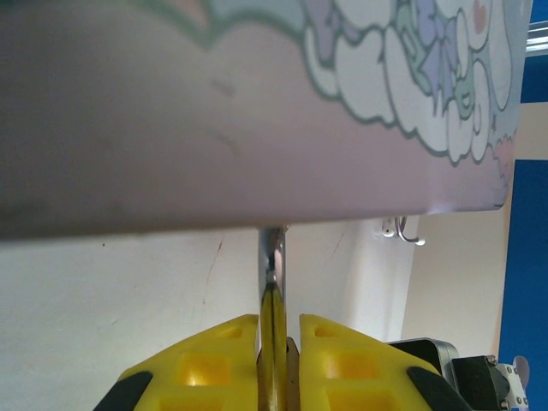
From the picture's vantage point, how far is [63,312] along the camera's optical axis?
8.9 cm

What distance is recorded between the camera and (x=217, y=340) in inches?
2.94

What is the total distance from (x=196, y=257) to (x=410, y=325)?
0.509 m

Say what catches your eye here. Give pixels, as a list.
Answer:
- thin silver shackle [272, 253]

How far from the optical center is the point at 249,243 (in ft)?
0.513

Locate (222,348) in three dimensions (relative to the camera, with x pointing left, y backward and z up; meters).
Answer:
(0.011, -0.071, -0.031)

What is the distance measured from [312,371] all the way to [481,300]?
0.578 m

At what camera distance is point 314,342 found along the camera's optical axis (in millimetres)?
72

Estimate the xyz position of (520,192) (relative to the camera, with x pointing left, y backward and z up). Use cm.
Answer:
(-40.8, -55.4, 2.1)

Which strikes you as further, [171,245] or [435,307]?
[435,307]

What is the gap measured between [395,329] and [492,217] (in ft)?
0.881

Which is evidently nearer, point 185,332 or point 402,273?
point 185,332

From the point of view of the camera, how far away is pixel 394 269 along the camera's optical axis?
0.418m

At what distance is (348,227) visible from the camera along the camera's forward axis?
0.268 meters

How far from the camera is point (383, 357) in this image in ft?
0.217

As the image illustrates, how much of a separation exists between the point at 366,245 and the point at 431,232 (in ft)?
1.138

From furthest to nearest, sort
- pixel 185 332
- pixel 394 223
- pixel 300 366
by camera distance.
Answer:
pixel 394 223 > pixel 185 332 > pixel 300 366

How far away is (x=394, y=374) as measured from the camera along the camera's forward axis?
0.199 ft
